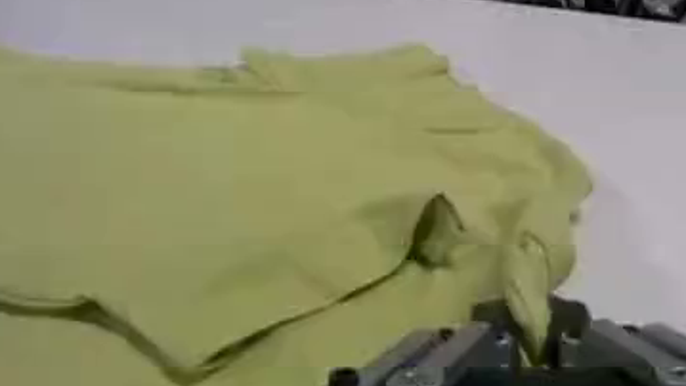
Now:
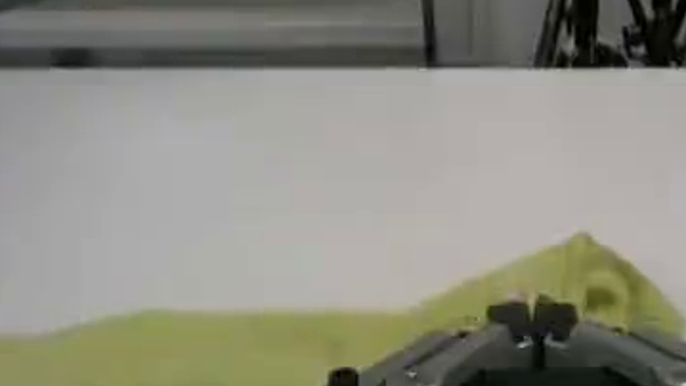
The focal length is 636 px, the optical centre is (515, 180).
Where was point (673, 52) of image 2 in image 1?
[609, 8]
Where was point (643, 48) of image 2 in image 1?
[581, 1]
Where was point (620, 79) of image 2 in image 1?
[558, 19]
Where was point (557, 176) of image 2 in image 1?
[491, 84]
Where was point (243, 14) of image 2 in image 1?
out of view
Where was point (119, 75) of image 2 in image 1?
out of view
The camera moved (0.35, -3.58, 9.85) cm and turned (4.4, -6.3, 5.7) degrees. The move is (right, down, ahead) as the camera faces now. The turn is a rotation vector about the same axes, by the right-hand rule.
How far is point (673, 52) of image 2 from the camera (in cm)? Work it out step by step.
Match in image 1: (609, 8)
Lens distortion: small
Corrected for the turn = (609, 8) rotated by (-4.4, 6.3, -5.7) degrees = (664, 44)
Shift in x = 664 - 673 = -9 px, too small to triangulate
Depth by eye: about 118.7 cm
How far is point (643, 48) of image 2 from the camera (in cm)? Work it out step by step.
Match in image 1: (581, 1)
Lens distortion: small
Corrected for the turn = (581, 1) rotated by (-4.4, 6.3, -5.7) degrees = (635, 41)
Shift in x = 635 - 643 = -8 px, too small to triangulate
Depth by eye: about 120.0 cm
